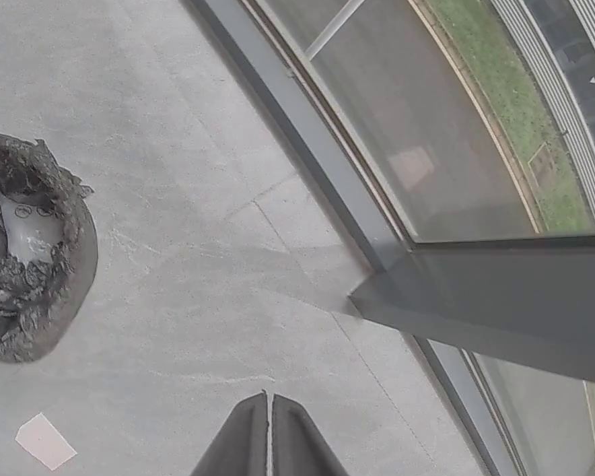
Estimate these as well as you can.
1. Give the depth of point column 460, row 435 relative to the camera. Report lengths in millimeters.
822mm
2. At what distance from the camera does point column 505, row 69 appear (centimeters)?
34.9cm
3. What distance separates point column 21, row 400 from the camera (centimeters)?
45.7cm
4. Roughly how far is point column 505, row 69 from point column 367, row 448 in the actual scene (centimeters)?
74.8cm
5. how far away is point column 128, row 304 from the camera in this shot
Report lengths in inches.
21.1in
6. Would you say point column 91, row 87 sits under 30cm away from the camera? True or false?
false
